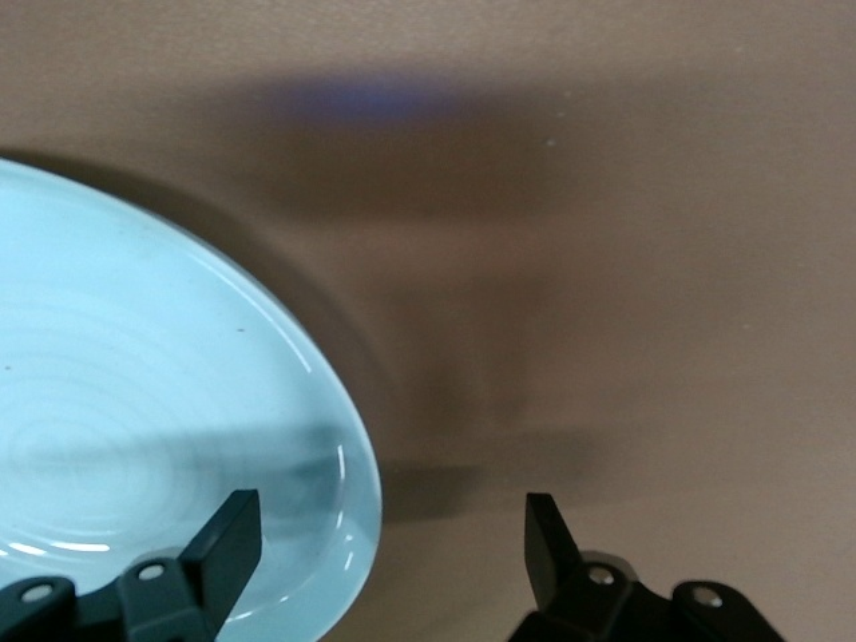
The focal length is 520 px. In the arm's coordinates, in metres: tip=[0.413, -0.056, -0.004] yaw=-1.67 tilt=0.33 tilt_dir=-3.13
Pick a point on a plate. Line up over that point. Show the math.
Plate: at (147, 415)
Spot straight below the gripper: (397, 507)
Gap right in the picture ≈ -0.069 m
Gap up in the picture ≈ 0.039 m
Picture right, in the arm's axes = (cos(yaw), sin(yaw)) = (cos(-1.67), sin(-1.67)) = (-0.099, -0.995)
Picture up, in the arm's axes = (-sin(yaw), cos(yaw)) = (0.995, -0.099)
Move = gap right * picture right + gap up * picture up = -0.069 * (-0.099, -0.995) + 0.039 * (0.995, -0.099) = (0.046, 0.065) m
New position = tip + move = (0.413, -0.056) + (0.046, 0.065) = (0.459, 0.009) m
Length of the move = sqrt(0.046^2 + 0.065^2) = 0.080 m
Already lined up (within 0.02 m)? 0.080 >= 0.02, so no
